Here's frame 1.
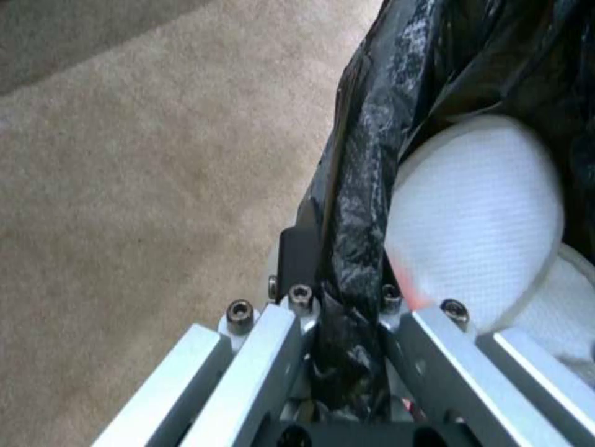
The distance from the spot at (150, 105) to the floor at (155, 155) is 80 mm.
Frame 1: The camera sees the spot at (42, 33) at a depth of 495 mm.
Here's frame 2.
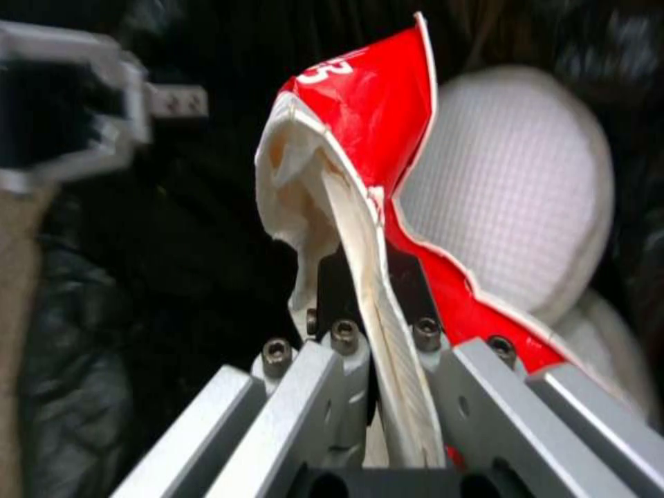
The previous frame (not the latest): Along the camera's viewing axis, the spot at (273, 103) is 679 mm out.
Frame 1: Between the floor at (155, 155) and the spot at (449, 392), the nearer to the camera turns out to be the spot at (449, 392).
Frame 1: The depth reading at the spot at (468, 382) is 63 mm.
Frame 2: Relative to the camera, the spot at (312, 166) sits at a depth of 119 mm.
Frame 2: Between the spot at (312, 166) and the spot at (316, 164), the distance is 2 mm.
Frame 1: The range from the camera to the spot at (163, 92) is 562 mm.
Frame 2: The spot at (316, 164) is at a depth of 118 mm.
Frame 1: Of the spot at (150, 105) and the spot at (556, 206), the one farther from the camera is the spot at (150, 105).
